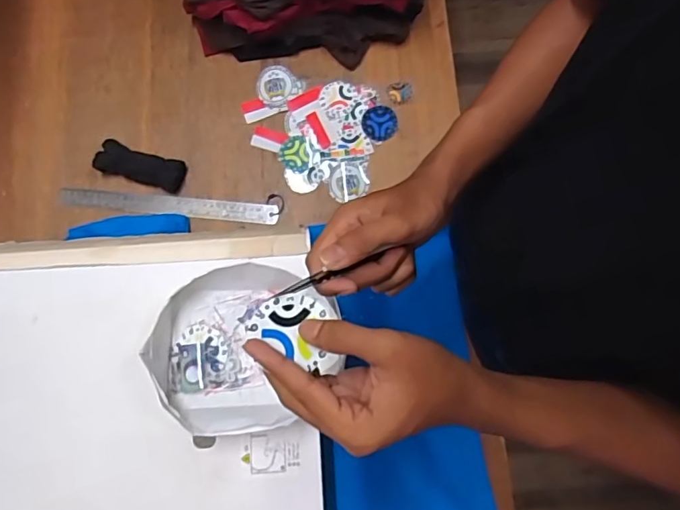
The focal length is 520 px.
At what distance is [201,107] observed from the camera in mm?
790

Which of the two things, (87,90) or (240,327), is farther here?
(87,90)

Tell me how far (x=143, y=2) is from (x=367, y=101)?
41.0cm

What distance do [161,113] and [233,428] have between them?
491 millimetres

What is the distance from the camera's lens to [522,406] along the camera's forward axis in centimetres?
35.6

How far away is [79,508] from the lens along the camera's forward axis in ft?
1.894

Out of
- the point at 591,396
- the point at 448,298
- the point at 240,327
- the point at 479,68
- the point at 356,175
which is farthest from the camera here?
the point at 479,68

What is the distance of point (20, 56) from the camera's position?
32.80 inches

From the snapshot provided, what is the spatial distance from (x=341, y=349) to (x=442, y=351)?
70 mm

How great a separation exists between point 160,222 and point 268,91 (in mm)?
253

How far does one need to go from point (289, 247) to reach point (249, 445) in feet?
0.696

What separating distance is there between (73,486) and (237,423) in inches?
8.10

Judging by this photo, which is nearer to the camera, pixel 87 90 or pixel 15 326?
pixel 15 326

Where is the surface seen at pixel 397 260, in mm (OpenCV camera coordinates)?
(45, 3, 405)

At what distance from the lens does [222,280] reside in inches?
22.58

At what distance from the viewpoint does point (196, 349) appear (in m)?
0.563

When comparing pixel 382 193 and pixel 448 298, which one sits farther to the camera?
pixel 448 298

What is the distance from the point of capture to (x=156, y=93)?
0.779 metres

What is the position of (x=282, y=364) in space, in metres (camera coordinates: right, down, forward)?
(-0.036, 0.069, 0.342)

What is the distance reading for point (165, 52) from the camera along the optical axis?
797mm

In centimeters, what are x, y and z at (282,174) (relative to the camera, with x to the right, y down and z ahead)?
(-8.5, -12.4, 77.7)

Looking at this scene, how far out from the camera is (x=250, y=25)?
73.1cm

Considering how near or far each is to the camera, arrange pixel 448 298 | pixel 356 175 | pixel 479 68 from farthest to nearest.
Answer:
pixel 479 68, pixel 356 175, pixel 448 298
